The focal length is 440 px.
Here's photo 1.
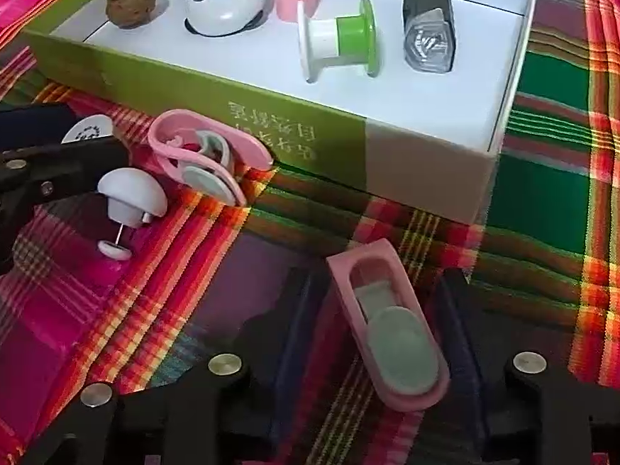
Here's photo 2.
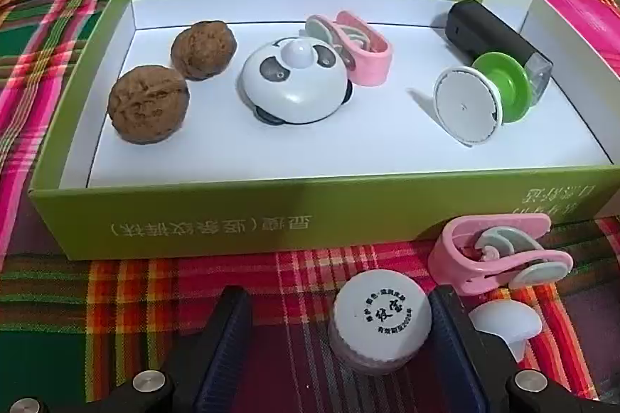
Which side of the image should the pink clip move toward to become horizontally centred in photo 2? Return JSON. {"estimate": "left"}
